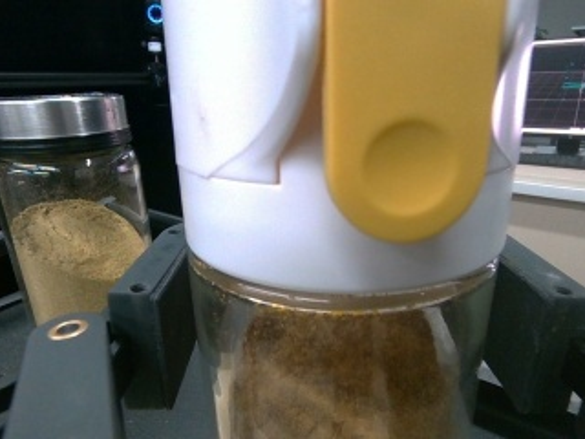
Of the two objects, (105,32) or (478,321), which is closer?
(478,321)

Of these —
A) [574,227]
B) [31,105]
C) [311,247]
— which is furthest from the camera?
[574,227]

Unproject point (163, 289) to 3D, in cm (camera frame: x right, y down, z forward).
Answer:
(-2.4, 1.3, 7.5)

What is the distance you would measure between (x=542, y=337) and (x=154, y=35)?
134.7cm

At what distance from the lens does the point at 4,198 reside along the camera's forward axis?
147 mm

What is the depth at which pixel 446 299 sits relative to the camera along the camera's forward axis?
0.209 feet

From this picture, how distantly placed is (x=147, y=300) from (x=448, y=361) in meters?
0.054

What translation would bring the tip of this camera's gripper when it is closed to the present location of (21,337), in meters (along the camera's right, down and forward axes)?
(-0.132, 0.047, 0.067)

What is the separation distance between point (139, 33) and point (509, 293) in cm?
138.7

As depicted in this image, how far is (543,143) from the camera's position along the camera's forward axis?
1.423 meters

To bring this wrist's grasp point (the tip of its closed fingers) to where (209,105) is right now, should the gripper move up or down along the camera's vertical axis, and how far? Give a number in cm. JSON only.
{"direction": "up", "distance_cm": 2.3}

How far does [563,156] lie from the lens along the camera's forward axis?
130.7 centimetres

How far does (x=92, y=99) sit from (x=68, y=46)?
1.153 metres

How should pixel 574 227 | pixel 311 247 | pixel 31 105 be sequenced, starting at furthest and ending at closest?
pixel 574 227 > pixel 31 105 > pixel 311 247

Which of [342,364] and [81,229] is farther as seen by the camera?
[81,229]

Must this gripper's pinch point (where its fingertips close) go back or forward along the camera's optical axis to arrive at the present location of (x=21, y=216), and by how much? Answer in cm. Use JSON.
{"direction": "forward", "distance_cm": 3.4}

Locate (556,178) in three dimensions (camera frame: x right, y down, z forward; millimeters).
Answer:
(775, -121, 1158)

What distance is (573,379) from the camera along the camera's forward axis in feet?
0.236

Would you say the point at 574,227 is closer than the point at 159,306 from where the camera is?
No

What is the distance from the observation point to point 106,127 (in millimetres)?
150

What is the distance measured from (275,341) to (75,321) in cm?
3.7

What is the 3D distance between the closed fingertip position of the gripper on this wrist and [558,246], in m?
1.328

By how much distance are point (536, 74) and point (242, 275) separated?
1.640 metres

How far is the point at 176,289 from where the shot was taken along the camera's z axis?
8.1cm

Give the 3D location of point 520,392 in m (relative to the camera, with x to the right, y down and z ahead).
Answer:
(0.044, 0.034, 0.077)

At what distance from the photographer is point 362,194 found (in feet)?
0.168

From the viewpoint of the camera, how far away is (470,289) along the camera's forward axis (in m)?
0.066
